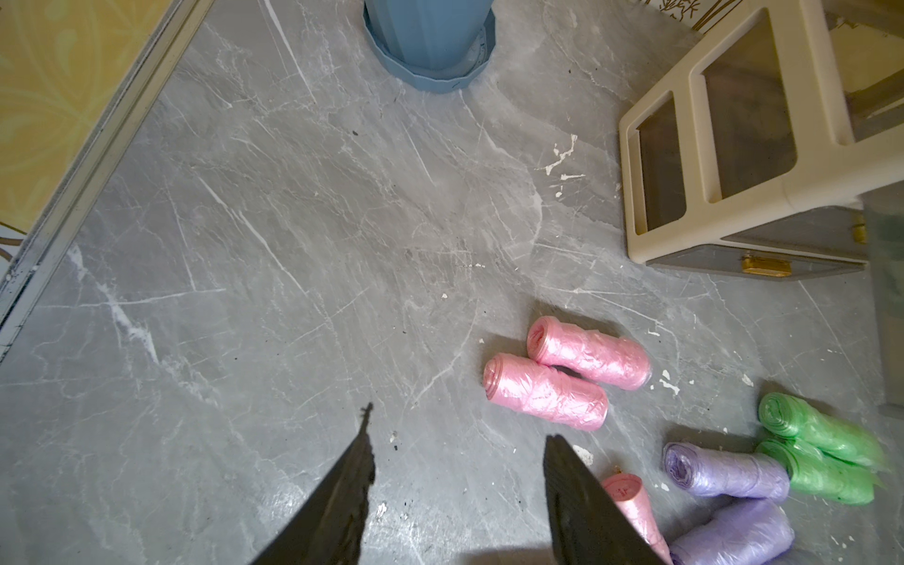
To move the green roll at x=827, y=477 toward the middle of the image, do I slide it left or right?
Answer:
left
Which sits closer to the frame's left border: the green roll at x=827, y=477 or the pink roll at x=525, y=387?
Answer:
the pink roll
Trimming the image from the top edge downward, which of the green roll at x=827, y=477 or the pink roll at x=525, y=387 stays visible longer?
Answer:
the green roll
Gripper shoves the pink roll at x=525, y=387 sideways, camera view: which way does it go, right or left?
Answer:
right
